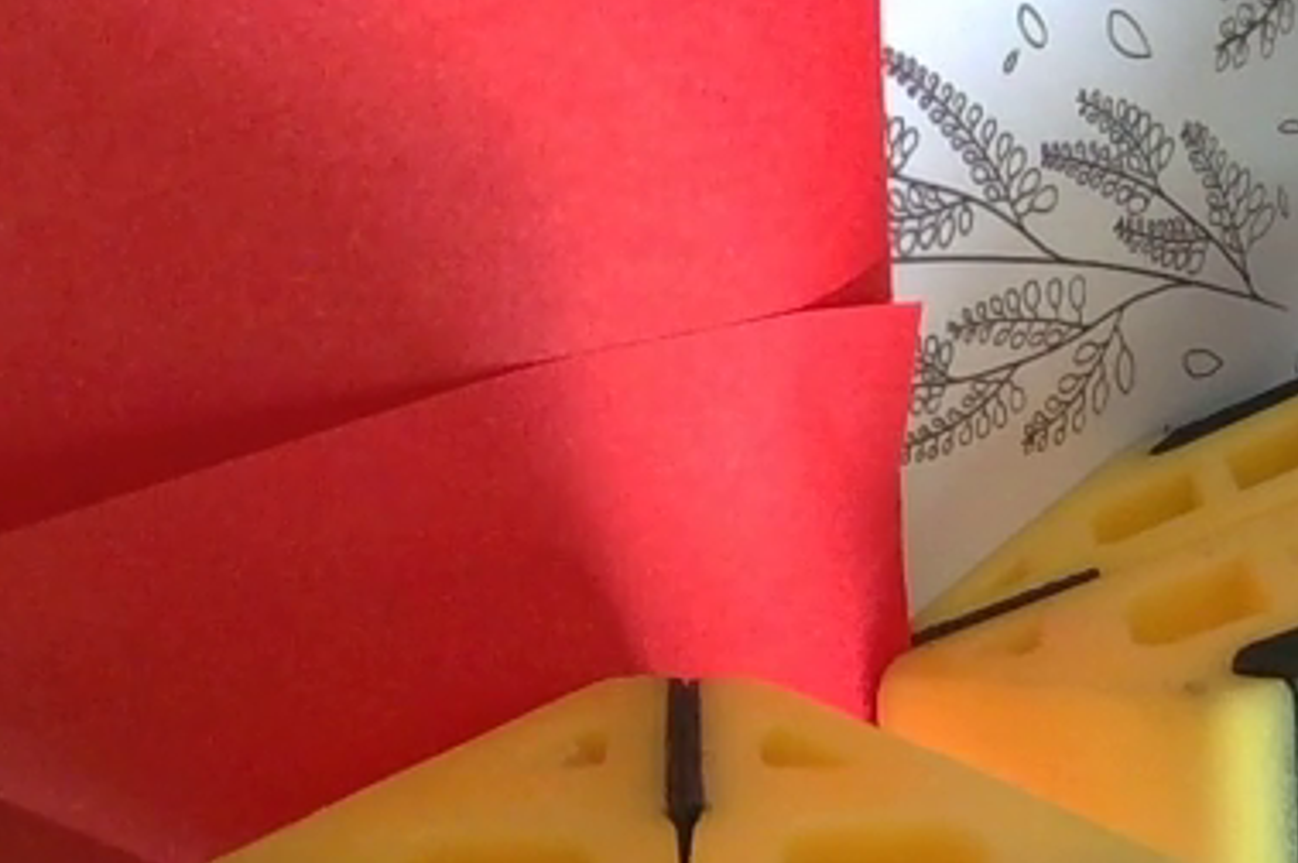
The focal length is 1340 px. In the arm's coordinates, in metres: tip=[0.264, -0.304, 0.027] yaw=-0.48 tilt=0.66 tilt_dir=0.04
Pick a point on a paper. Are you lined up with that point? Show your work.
Paper: at (203, 18)
Going straight down, the gripper lands at: (616, 695)
Gap right in the picture ~ -0.026 m
Gap up in the picture ~ 0.051 m
Picture right, in the arm's axes = (cos(yaw), sin(yaw)) = (cos(-0.48), sin(-0.48)) = (0.887, -0.462)
Picture up, in the arm's axes = (-sin(yaw), cos(yaw)) = (0.462, 0.887)
Move = gap right * picture right + gap up * picture up = -0.026 * (0.887, -0.462) + 0.051 * (0.462, 0.887) = (0.001, 0.057) m
Target = tip + move = (0.264, -0.304) + (0.001, 0.057) = (0.265, -0.247) m
Distance to move = sqrt(0.001**2 + 0.057**2) = 0.057 m
Lined up (within 0.02 m)? 0.057 >= 0.02, so no
